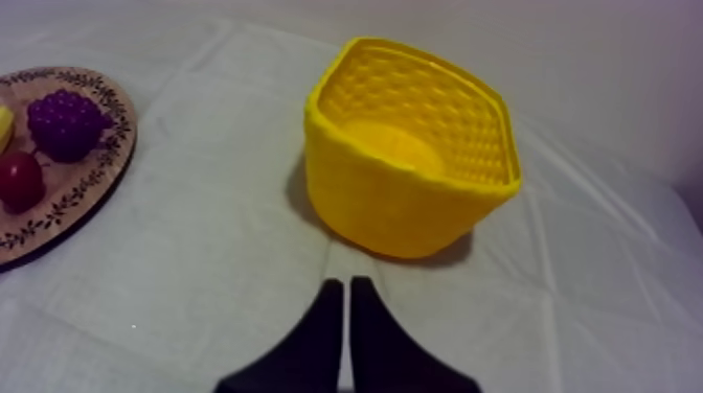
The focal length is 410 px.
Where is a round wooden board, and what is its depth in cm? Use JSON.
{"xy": [82, 182], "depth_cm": 28.9}
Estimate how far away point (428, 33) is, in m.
0.59
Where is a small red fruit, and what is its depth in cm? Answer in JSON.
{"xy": [23, 188], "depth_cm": 24.4}
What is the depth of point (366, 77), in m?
0.43
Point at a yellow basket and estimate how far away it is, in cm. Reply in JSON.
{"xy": [426, 147], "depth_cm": 47.1}
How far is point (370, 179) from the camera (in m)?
0.28
